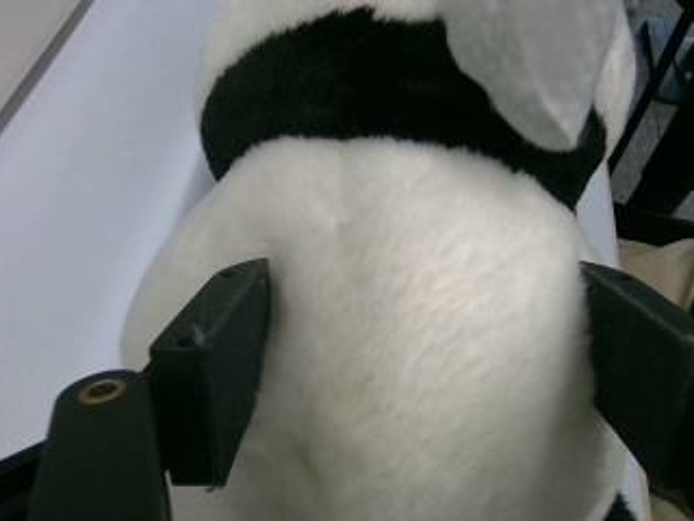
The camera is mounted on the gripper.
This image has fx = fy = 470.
The distance from the camera to point (x=643, y=29) minus the distance to point (x=202, y=226) comes out to 107.9 centimeters.
From where the picture was taken, point (x=649, y=426) is about 7.1 centimeters away.
Of point (x=209, y=309) and point (x=432, y=307), the one with the larger depth is point (x=432, y=307).
Of point (x=675, y=428) and point (x=270, y=361), the one with the larger depth is point (x=270, y=361).
The distance from point (x=432, y=307) to point (x=270, y=361) is 3.9 centimeters.
distance from point (x=209, y=309) to point (x=675, y=428) is roughly 7.3 centimeters
The 3D distance between point (x=202, y=226) and point (x=643, y=29) comes to 149.3 centimeters.
